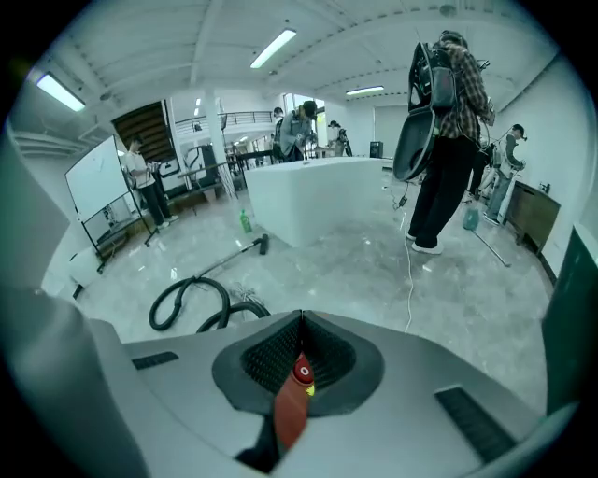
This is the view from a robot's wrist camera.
Q: What distance separates point (229, 194) from the camera (m)?
A: 3.13 m.
Q: Compute the depth of point (240, 245) in camera coordinates. (in m)
A: 1.26 m.
Q: dist point (240, 245) to point (433, 243) (m)?
A: 1.58 m.
Q: Can you tell me whether point (320, 267) or point (197, 149) is closer to the camera?
A: Point (320, 267).
Q: For the log: distance between point (212, 134) and point (320, 267) (m)?
A: 3.75 m.
Q: which is nearer, point (416, 238) or point (212, 134)
A: Point (416, 238).
Q: How far into the scene is point (433, 243), counting from the camera (m)?
A: 0.80 m.
Q: how far is point (197, 149) from point (229, 194) in real life
(in m)
A: 1.41 m.
